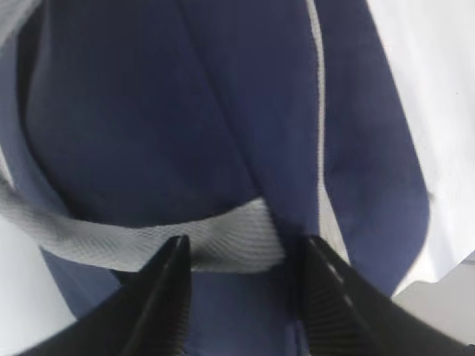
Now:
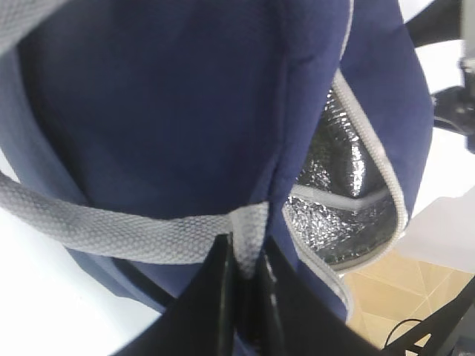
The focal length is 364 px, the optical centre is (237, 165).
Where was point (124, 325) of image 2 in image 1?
out of view
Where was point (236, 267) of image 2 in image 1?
on the gripper
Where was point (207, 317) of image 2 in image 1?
on the gripper
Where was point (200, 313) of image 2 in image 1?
on the gripper
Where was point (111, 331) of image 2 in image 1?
out of view
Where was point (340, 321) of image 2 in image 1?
on the gripper
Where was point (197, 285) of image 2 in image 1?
on the gripper
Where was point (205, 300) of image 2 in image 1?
on the gripper
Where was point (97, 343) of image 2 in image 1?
out of view
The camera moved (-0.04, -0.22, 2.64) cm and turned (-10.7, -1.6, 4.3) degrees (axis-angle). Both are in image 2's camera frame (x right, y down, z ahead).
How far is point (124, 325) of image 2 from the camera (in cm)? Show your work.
Match in image 1: out of view, so can't triangulate
Depth ~ 29.5 cm
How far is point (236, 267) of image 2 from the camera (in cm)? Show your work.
Match in image 1: it moves with the camera, so can't triangulate
Depth ~ 10.1 cm
